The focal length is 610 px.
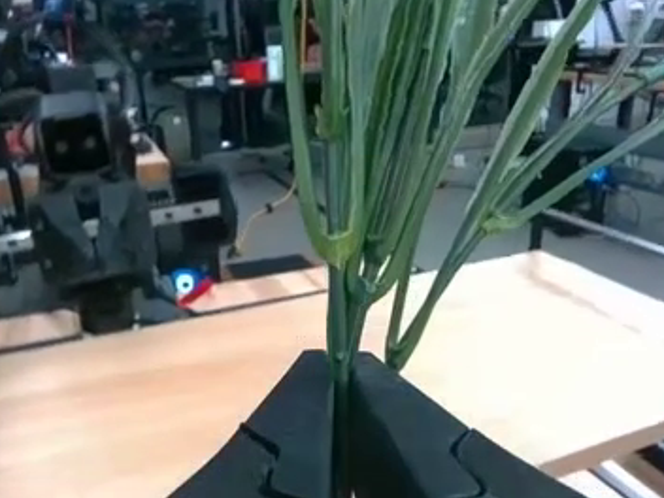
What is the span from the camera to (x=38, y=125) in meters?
0.386

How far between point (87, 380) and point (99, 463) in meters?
0.071

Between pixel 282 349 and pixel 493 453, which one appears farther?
pixel 282 349

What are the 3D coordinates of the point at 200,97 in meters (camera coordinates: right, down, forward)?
(-0.811, -0.929, 3.773)

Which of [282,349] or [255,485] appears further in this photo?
[282,349]

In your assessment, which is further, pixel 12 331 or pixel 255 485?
pixel 12 331

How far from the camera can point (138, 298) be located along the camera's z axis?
0.396 m

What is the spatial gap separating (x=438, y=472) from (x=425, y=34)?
77mm

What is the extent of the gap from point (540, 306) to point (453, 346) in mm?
79

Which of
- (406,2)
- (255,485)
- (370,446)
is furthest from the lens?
(406,2)

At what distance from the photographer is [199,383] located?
30.6cm

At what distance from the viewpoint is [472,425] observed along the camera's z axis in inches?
10.85

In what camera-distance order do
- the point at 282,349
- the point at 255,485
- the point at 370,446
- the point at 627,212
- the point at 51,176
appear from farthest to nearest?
the point at 627,212 → the point at 51,176 → the point at 282,349 → the point at 370,446 → the point at 255,485

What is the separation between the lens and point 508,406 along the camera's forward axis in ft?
0.951

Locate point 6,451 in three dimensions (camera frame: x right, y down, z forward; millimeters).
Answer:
(-142, 88, 253)

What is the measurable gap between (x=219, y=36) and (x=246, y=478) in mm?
4542

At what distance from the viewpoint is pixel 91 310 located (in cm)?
38.4

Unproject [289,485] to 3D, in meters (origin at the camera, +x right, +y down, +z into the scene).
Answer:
(-0.004, 0.024, 0.061)

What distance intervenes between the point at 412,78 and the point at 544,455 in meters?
0.199

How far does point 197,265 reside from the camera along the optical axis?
441 millimetres

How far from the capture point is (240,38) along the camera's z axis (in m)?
4.308

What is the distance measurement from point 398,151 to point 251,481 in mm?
71

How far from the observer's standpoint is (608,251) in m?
3.174
